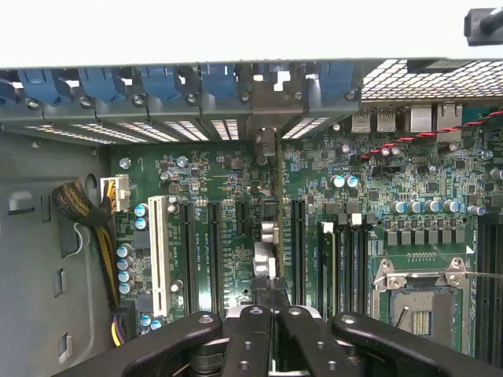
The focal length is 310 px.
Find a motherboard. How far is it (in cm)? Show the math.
Pixel: (372, 229)
Edge pixels: (116, 232), (480, 240)
Size in the image = sqrt((480 - 116)^2 + (240 - 232)^2) = 364 px
Actual size ≈ 27.6 cm
Distance from the camera = focal length * actual size / size in the image = 310 * 27.6 / 364 = 23.5 cm
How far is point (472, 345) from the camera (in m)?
0.24
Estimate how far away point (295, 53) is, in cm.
7.8
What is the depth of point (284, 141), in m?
0.23
